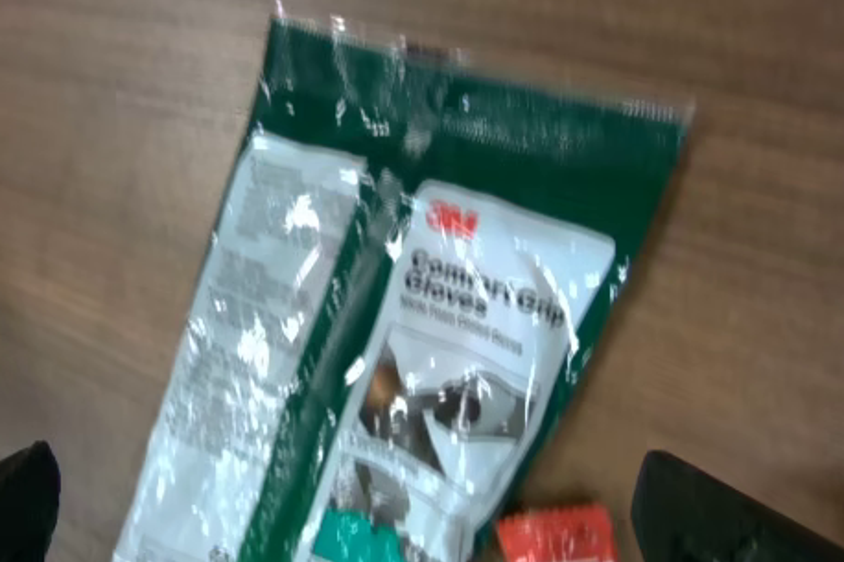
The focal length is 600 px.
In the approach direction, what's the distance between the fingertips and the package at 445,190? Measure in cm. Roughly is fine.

11 cm forward.

